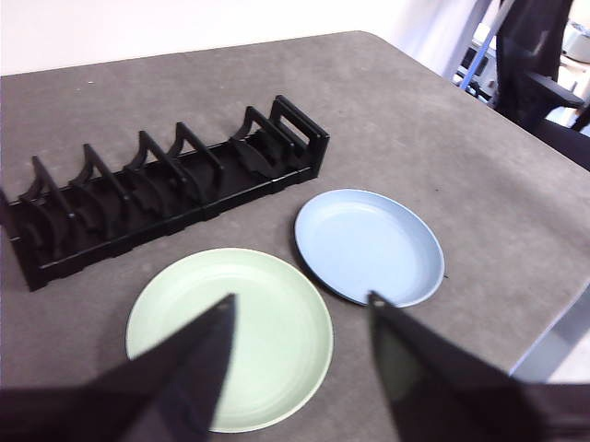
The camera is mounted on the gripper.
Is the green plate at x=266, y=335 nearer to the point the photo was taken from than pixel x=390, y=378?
no

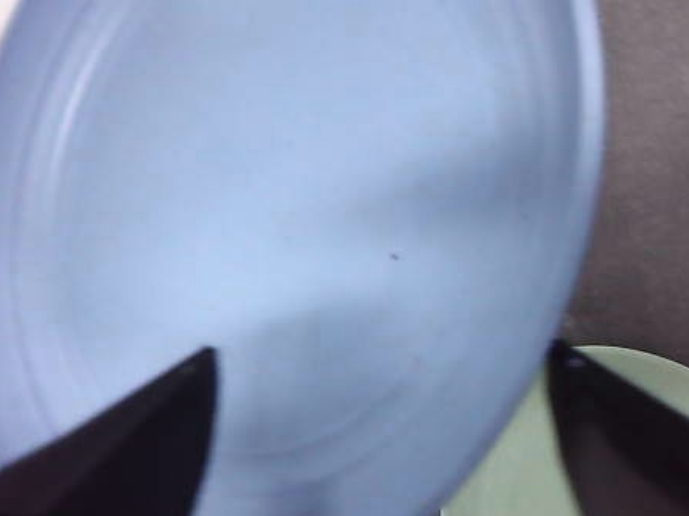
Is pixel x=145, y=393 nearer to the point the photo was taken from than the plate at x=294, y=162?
yes

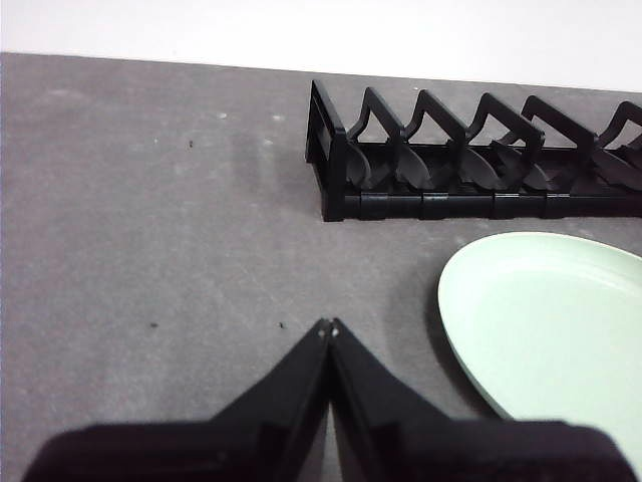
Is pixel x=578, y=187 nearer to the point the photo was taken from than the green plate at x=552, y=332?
no

